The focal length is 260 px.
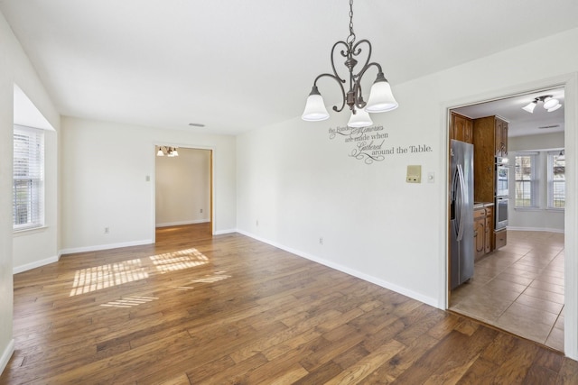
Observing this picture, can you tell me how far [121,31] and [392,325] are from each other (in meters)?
3.43

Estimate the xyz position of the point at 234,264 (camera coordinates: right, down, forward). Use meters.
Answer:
(-0.89, 1.18, 4.27)

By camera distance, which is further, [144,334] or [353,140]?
[353,140]

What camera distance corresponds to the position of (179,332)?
7.79ft

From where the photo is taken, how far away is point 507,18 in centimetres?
188

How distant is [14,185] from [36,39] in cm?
281

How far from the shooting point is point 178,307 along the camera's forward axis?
284cm

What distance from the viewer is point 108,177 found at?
5188 millimetres

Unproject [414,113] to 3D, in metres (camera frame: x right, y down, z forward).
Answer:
(1.43, -0.91, 3.01)

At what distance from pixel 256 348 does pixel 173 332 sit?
0.81 m

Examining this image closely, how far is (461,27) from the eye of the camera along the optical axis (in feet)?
6.54

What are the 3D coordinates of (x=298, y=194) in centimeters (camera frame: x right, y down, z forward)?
(17, 3, 480)

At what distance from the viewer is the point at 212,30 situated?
2.04 metres

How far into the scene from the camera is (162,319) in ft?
8.48

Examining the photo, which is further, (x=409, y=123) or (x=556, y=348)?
(x=409, y=123)

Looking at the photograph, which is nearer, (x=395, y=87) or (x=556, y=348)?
(x=556, y=348)

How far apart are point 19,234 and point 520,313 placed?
21.1 feet

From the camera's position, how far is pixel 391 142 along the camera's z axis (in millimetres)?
3229

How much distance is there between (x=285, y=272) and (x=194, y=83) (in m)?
2.84

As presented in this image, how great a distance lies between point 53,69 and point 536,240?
8984 mm

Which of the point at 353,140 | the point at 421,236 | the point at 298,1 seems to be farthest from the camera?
the point at 353,140

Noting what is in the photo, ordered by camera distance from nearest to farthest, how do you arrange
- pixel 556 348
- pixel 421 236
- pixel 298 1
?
pixel 298 1 < pixel 556 348 < pixel 421 236

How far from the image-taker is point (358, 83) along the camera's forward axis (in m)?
1.61
